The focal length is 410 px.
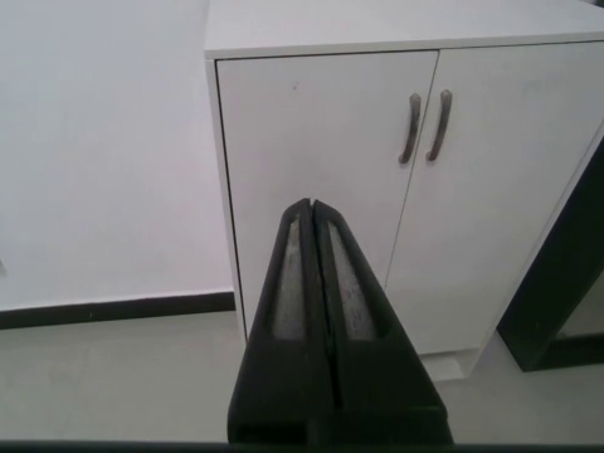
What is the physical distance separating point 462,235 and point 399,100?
0.745 feet

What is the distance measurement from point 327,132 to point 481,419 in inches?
26.05

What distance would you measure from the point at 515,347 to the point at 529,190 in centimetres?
47.8

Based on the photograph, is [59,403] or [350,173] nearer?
[350,173]

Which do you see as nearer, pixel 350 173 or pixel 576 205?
pixel 350 173

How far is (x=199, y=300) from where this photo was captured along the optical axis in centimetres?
89.8

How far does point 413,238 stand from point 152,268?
0.54 m

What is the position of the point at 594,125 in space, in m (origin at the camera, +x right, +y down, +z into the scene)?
(0.317, -0.110, 0.468)

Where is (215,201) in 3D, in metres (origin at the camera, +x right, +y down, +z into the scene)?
(-0.155, -0.044, 0.738)

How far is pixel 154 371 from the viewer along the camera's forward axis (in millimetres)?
818

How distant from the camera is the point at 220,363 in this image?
839 millimetres

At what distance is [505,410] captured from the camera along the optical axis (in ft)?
2.62

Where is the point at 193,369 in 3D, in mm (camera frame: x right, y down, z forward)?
(-221, 290, 827)

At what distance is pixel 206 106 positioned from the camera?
2.040 feet

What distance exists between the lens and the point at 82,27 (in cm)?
52.9

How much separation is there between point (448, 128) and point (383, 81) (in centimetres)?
9.6

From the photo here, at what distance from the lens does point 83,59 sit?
1.819 ft

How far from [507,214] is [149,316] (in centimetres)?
73.4

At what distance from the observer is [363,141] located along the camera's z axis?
0.43 m

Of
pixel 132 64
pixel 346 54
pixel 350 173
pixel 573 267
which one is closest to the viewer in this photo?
pixel 346 54

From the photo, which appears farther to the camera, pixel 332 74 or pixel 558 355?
pixel 558 355

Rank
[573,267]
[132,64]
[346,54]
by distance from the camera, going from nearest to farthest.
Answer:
[346,54] < [132,64] < [573,267]

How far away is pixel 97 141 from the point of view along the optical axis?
0.63 metres
